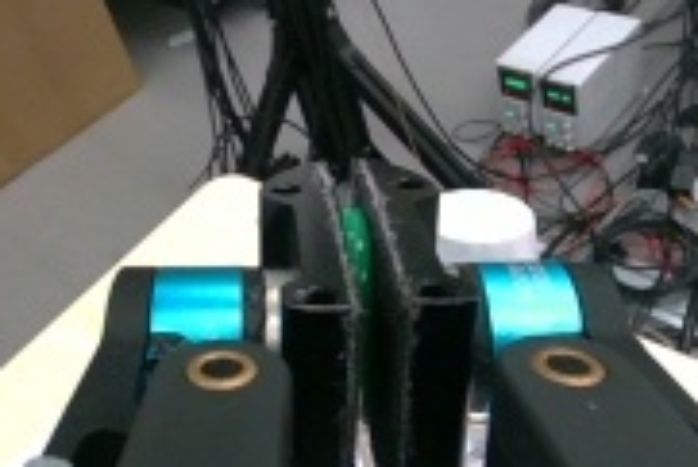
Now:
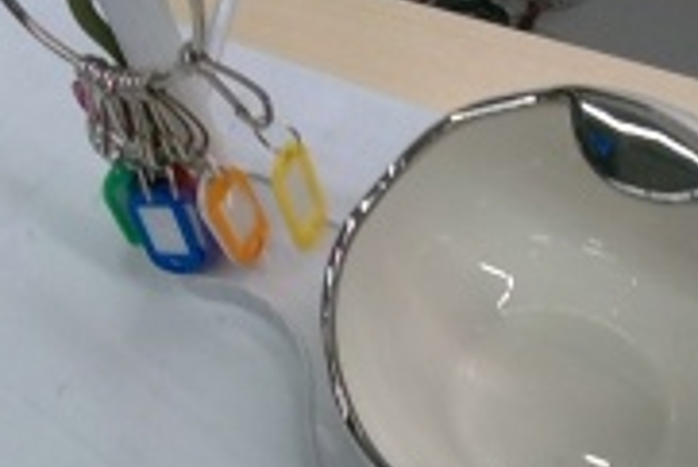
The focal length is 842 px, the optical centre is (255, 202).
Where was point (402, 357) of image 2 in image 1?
out of view
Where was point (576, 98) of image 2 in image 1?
out of view
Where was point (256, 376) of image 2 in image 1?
out of view
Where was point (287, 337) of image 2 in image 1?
out of view
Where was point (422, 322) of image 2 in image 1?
out of view
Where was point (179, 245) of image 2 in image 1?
out of view
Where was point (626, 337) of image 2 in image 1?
out of view
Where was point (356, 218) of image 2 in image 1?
out of view
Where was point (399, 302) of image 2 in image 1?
out of view
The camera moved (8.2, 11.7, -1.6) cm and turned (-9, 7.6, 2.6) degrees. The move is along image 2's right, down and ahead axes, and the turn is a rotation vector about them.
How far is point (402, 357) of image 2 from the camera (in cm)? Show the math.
Match in image 1: out of view, so can't triangulate
Depth by eye ≈ 26.5 cm
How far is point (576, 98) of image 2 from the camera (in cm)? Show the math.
Match in image 1: out of view, so can't triangulate
Depth by eye ≈ 21.5 cm
